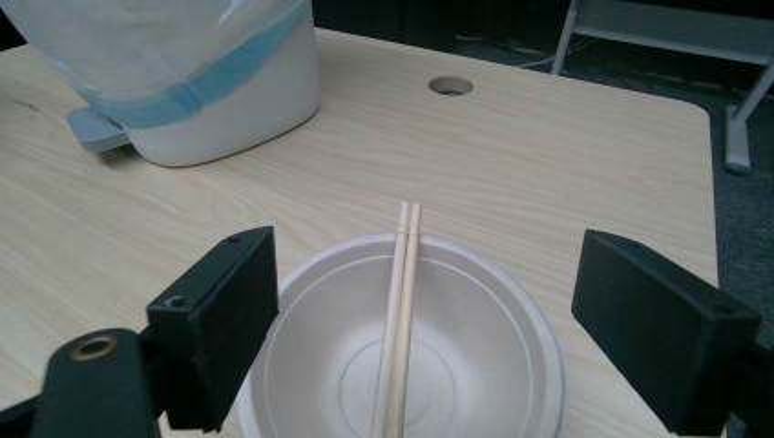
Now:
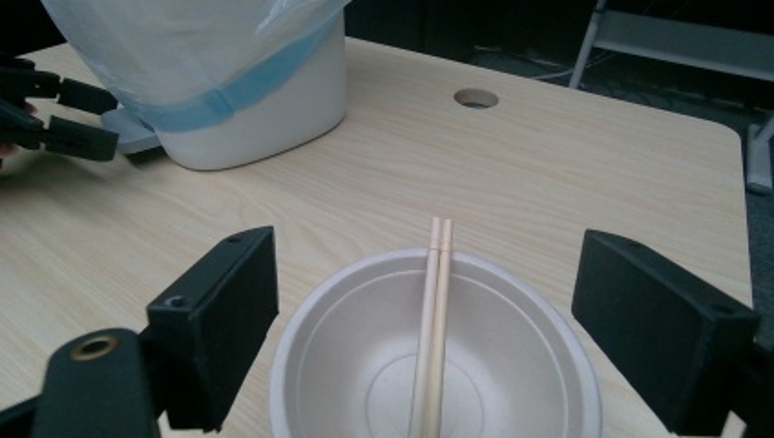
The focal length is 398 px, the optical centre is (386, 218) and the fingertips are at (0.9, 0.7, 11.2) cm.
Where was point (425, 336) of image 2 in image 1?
[391, 322]
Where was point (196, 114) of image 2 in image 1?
[163, 108]
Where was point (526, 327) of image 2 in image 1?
[494, 306]
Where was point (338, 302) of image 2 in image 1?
[307, 289]
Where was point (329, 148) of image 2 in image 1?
[303, 140]
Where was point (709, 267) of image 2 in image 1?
[677, 242]
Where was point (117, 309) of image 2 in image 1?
[88, 309]
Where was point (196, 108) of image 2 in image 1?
[162, 103]
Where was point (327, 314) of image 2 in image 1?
[296, 301]
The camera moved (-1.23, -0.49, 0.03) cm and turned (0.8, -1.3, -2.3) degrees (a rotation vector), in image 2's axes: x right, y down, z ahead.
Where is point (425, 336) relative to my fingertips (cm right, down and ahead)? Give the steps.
Same point in image 1: (391, 322)
Lens distortion: small
Corrected for the turn = (391, 322) rotated by (-0.8, 1.3, 2.3) degrees = (396, 328)
Parallax in x = 396 − 425 = -29 px
Pixels from centre = 396 − 386 = 10 px
Depth = (focal length × move right − pixels from centre × move ahead) / parallax = (398 × (-1.23) − 10 × 0.03) / (-29) = (-489.54 − 0.3) / (-29) = -489.84 / (-29) = 16.9 cm
Right of the camera = (x − centre x) × depth / focal length = (425 − 386) × 16.9 / 398 = 1.7 cm
Down from the camera = (y − centre y) × depth / focal length = (336 − 218) × 16.9 / 398 = 5.0 cm
From the fingertips = (right, down, depth) − fingertips = (1.7, 5.0, 16.9) − (0.9, 0.7, 11.2) = (0.8, 4.3, 5.7) cm
Between the fingers? no
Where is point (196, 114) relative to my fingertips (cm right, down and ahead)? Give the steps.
Same point in image 1: (163, 108)
Lens distortion: small
Corrected for the turn = (163, 108) rotated by (-0.8, 1.3, 2.3) degrees = (180, 107)
Parallax in x = 180 − 196 = -16 px
Pixels from centre = 180 − 386 = -206 px
Depth = (focal length × move right − pixels from centre × move ahead) / parallax = (398 × (-1.23) − (-206) × 0.03) / (-16) = (-489.54 − (-6.18)) / (-16) = -483.36 / (-16) = 30.2 cm
Right of the camera = (x − centre x) × depth / focal length = (196 − 386) × 30.2 / 398 = -14.4 cm
Down from the camera = (y − centre y) × depth / focal length = (114 − 218) × 30.2 / 398 = -7.9 cm
From the fingertips = (right, down, depth) − fingertips = (-14.4, -7.9, 30.2) − (0.9, 0.7, 11.2) = (-15.3, -8.6, 19.0) cm
Between the fingers? no
